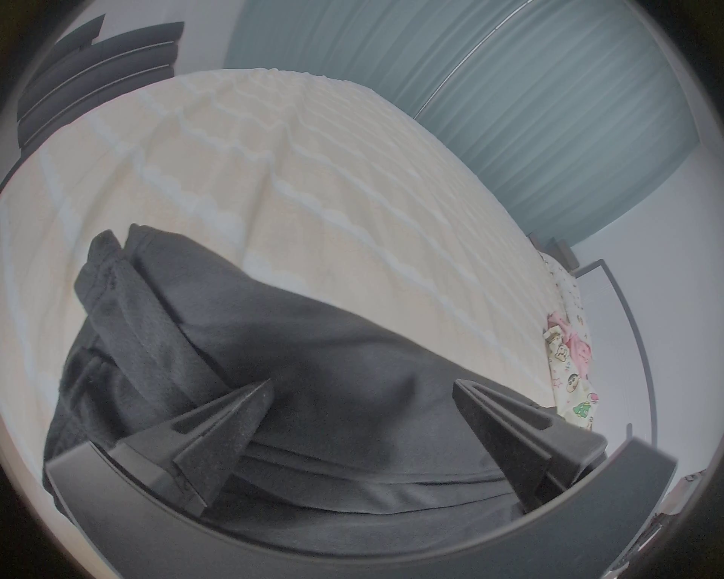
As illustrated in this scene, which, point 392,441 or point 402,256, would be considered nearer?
point 392,441

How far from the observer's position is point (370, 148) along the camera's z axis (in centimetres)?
28.3

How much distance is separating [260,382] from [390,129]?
0.586 meters

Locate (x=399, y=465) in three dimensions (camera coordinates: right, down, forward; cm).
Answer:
(2.4, 11.2, 9.8)

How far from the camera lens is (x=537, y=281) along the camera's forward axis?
60.3 cm

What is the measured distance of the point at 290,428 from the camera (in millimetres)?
81

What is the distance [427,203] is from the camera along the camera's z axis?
0.931 ft

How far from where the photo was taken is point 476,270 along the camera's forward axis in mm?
277

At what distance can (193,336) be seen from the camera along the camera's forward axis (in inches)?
2.98

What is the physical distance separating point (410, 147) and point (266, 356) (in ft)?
1.739

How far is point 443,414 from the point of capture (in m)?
0.131

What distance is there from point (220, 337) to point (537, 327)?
590mm

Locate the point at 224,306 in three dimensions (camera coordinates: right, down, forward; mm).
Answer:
(-72, 9, 90)

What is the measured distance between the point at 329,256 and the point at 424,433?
14.7cm

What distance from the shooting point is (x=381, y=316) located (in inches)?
5.76

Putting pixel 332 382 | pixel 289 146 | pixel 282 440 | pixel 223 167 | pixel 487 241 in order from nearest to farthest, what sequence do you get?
1. pixel 282 440
2. pixel 332 382
3. pixel 223 167
4. pixel 289 146
5. pixel 487 241

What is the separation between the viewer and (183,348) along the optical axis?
0.071m

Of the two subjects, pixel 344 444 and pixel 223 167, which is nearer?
pixel 344 444

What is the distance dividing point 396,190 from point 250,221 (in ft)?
0.657

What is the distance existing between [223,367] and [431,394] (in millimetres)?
138

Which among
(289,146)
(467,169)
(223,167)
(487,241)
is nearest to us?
(223,167)

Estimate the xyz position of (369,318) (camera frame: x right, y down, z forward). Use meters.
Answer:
(0.006, 0.021, 0.140)

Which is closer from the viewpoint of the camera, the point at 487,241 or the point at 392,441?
the point at 392,441
